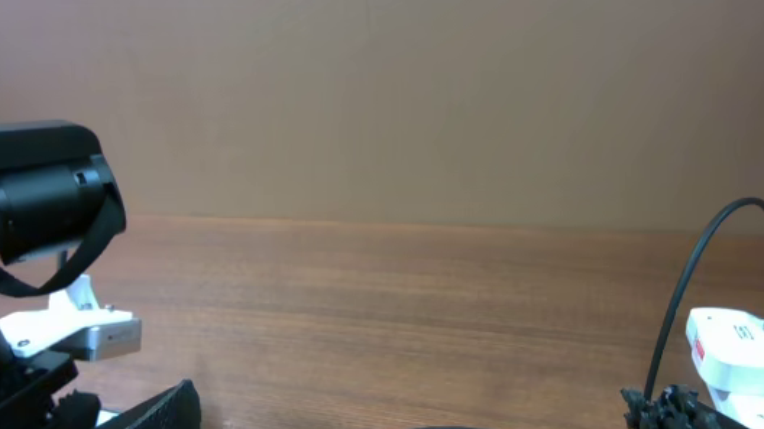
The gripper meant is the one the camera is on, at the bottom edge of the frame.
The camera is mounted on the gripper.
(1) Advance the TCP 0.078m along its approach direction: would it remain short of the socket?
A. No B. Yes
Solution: B
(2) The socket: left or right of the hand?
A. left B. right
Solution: B
